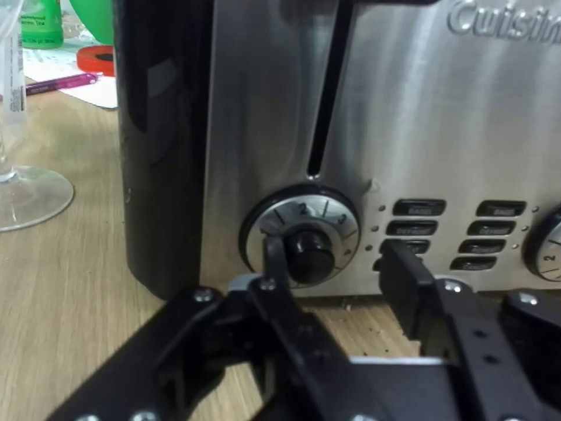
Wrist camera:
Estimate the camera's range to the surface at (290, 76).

5.5 in

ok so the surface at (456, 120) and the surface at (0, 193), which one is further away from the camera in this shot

the surface at (0, 193)

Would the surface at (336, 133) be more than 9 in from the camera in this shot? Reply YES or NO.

NO

